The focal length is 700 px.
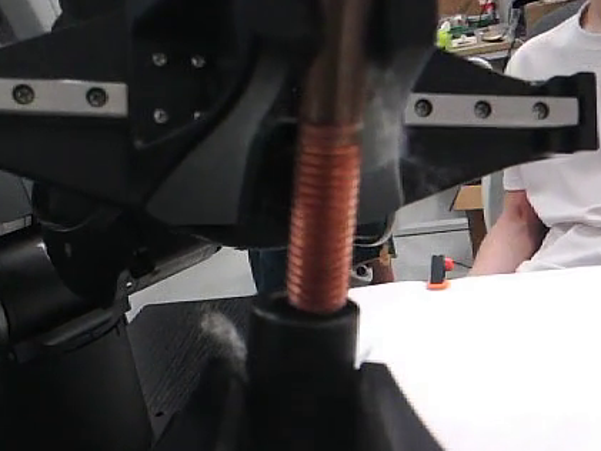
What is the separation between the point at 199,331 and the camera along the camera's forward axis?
0.62 m

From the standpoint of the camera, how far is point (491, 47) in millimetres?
2516

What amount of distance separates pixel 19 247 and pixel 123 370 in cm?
9.2

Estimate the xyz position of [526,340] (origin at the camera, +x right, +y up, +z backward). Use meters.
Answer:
(0.162, -0.082, -0.501)

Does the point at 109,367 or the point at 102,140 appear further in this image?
the point at 109,367

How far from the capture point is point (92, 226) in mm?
261

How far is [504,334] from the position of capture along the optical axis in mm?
513

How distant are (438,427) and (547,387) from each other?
77mm

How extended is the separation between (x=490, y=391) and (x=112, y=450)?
0.23m

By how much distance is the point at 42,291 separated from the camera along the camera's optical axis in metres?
0.38

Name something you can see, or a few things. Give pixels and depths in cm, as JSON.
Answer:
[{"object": "black sleeve", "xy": [297, 416], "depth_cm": 10.4}]

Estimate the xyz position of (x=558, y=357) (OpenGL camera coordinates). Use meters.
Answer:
(0.174, -0.089, -0.470)

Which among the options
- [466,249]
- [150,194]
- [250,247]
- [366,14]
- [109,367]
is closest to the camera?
[366,14]

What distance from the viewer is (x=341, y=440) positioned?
106 millimetres

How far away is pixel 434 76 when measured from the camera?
17.1 centimetres

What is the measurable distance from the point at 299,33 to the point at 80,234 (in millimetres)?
201

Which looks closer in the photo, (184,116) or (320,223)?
(320,223)

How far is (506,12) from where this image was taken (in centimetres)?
313.3
